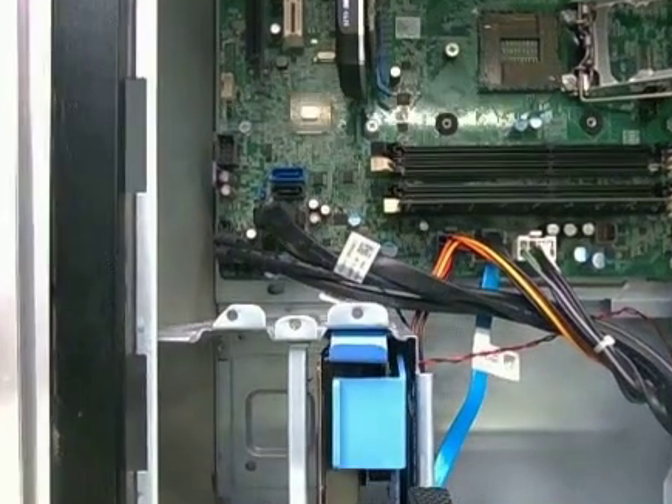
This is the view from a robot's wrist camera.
Question: Less than 220 millimetres from the camera: is that where the spot at x=121, y=376 is? (yes/no)
Answer: Yes

Question: Would you say the spot at x=33, y=183 sits under 220 millimetres away from the camera? (yes/no)
Answer: No

Question: Find the depth of the spot at x=116, y=441. No need to be exact. Spell it out.
Answer: One hundred sixty-four millimetres

Question: How far is the spot at x=187, y=478 away from the spot at x=116, y=265? No need to be exact. Spell it out.
Answer: One hundred forty-six millimetres

Question: Measure the spot at x=121, y=376 to the spot at x=136, y=339, straight line. No need to be exact. Spell it out.
Answer: Eleven millimetres

Question: Order the spot at x=580, y=277 and the spot at x=136, y=339 by distance to the camera: which is closest?
Answer: The spot at x=136, y=339

Question: From the viewpoint of this shot, is the spot at x=116, y=265 under 400 millimetres away? (yes/no)
Answer: Yes

Question: The spot at x=187, y=478: more than 200 millimetres from the lens or not? (yes/no)
Answer: Yes

